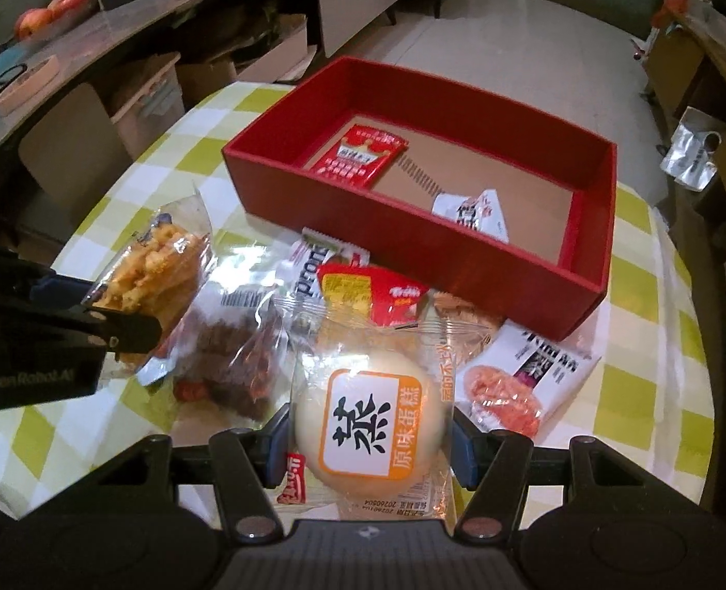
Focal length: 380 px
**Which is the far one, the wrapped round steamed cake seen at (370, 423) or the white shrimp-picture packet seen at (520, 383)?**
The white shrimp-picture packet.

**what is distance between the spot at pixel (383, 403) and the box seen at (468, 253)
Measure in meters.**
Roughly 0.141 meters.

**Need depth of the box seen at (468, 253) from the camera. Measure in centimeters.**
Roughly 22.9 centimeters.

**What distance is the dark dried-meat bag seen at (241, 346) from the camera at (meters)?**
Roughly 0.247 meters.

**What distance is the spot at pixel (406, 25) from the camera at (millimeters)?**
Roughly 1129 millimeters.

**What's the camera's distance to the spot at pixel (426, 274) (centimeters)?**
Roughly 27.0 centimeters.

